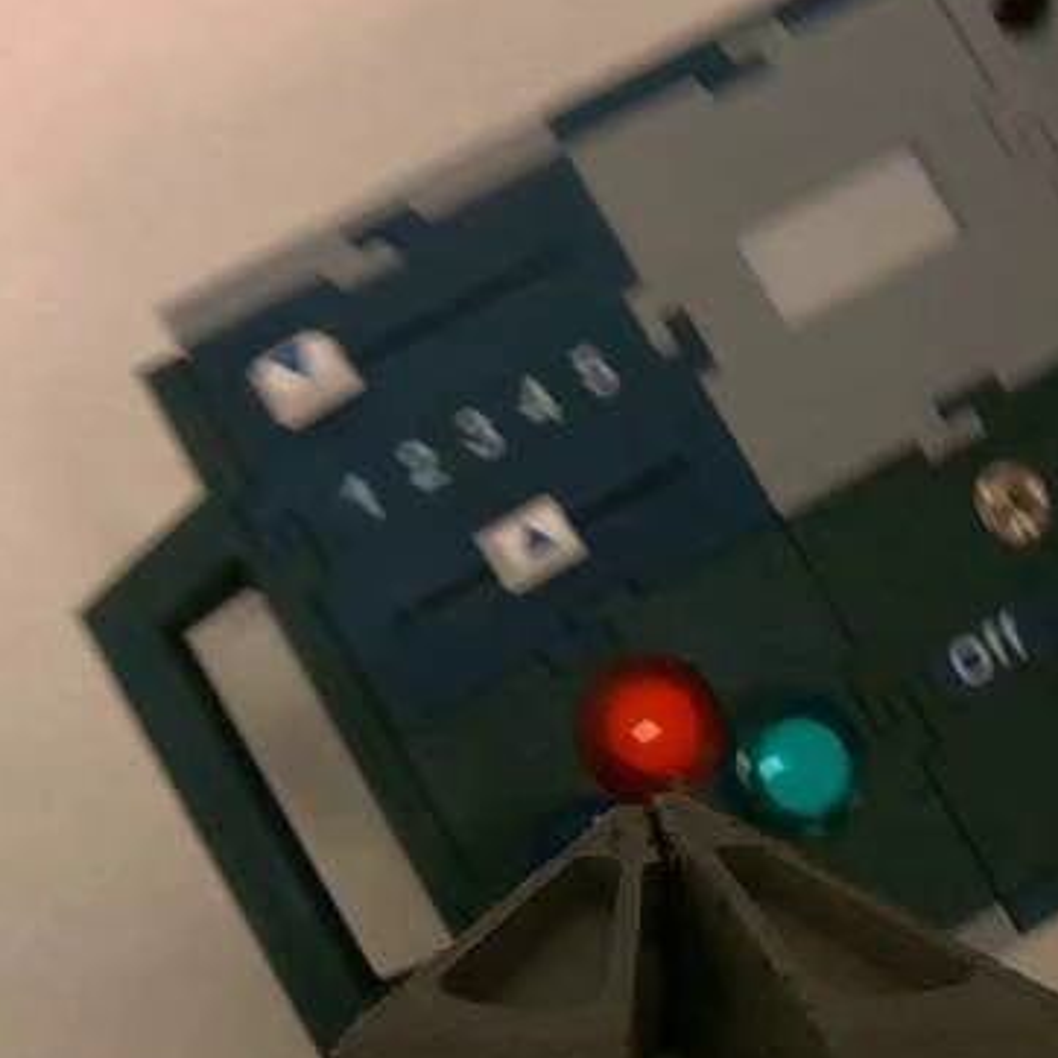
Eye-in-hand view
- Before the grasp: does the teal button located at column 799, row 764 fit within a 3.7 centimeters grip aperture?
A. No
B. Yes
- B. Yes
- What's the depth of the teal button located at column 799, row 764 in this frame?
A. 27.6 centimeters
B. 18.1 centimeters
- A. 27.6 centimeters
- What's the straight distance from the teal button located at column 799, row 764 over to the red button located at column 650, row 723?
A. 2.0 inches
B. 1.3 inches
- B. 1.3 inches
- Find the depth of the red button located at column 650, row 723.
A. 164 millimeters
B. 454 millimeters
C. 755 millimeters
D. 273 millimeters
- D. 273 millimeters
